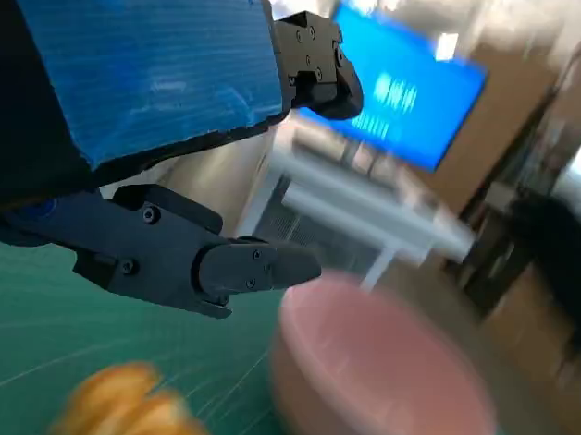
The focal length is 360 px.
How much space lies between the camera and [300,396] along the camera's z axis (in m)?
0.25

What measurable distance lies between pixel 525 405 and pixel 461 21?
3365 mm

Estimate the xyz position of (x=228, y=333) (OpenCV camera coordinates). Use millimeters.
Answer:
(-63, 117, 363)

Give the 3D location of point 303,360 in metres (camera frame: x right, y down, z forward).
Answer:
(0.009, 0.099, 0.249)

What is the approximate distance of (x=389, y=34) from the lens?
1.08 meters

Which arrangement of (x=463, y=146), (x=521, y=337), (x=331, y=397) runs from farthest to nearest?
(x=463, y=146)
(x=521, y=337)
(x=331, y=397)

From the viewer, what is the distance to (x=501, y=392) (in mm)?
1885

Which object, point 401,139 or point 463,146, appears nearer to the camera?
point 401,139

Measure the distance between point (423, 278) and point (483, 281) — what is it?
43.1 cm

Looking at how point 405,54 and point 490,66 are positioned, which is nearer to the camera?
point 405,54

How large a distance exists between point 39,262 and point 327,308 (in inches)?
10.75

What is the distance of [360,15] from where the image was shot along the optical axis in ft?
3.44

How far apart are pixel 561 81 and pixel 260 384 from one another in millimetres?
3466

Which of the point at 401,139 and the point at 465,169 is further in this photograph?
the point at 465,169

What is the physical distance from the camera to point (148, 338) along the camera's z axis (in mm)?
312

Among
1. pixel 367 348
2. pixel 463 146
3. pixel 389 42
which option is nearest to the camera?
pixel 367 348

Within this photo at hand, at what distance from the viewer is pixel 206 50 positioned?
64 millimetres

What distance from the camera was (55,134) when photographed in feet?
0.17

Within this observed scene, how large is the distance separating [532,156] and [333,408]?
3260 millimetres

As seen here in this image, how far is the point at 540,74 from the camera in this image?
2880mm

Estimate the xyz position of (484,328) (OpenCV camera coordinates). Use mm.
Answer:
(1360, 779, 2519)

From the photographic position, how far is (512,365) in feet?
7.23

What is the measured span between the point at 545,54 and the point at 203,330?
358.3cm
